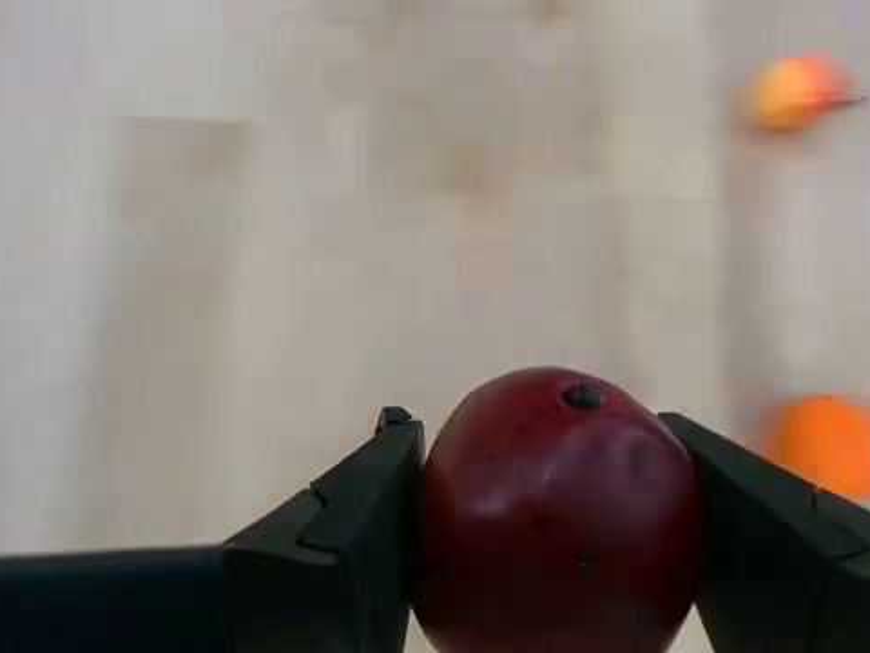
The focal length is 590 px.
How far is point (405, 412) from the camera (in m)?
0.192
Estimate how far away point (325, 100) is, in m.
0.221
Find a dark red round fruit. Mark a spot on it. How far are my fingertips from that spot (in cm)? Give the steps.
Where the fingertips would meet: at (542, 435), depth ≈ 11.0 cm
Dark red round fruit: at (559, 565), depth ≈ 7.1 cm
Forward = object depth − fingertip depth = 7.1 − 11.0 = -3.9 cm
Right of the fingertips ≈ -0.1 cm
Down from the fingertips ≈ 0.9 cm
Total distance = √(forward² + right² + down²) = √((-3.9)² + (-0.1)² + 0.9²) = 4.0 cm
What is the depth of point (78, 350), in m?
0.197
